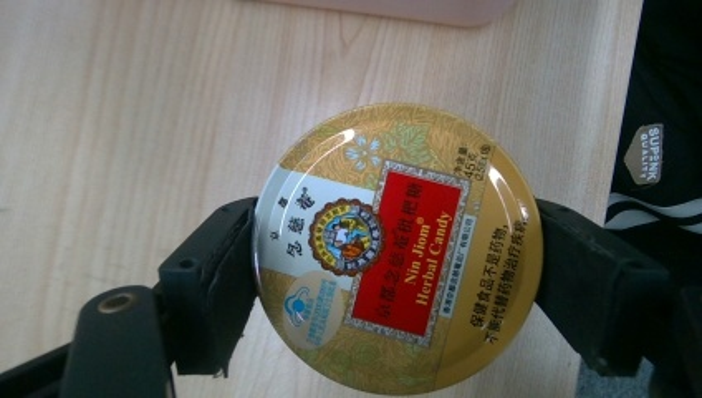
Prompt: Point to the dark garment. If something is missing from the image, reply 'none'.
Response: (x=661, y=125)

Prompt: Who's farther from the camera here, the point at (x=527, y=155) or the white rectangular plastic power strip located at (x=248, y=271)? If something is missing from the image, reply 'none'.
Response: none

Prompt: Please verify whether the lens is less than 3 cm from the round gold candy tin located at (x=399, y=247). Write 1 for yes and 0 for no. If something is missing from the image, reply 'none'.
Response: 0

